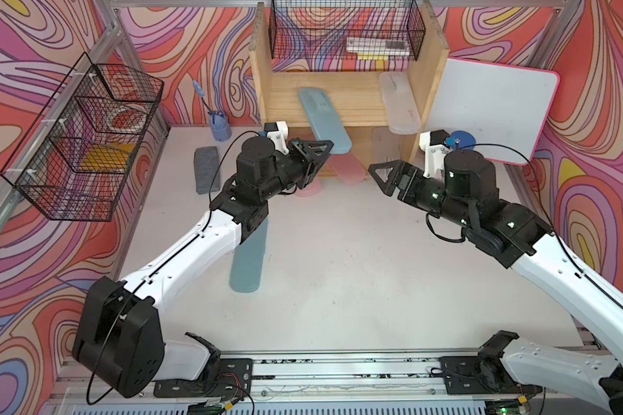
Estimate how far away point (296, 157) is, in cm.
68.2
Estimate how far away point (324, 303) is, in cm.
84.8
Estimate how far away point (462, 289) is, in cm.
87.1
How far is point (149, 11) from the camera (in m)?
0.95
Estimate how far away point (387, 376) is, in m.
0.76
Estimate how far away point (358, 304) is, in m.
0.85
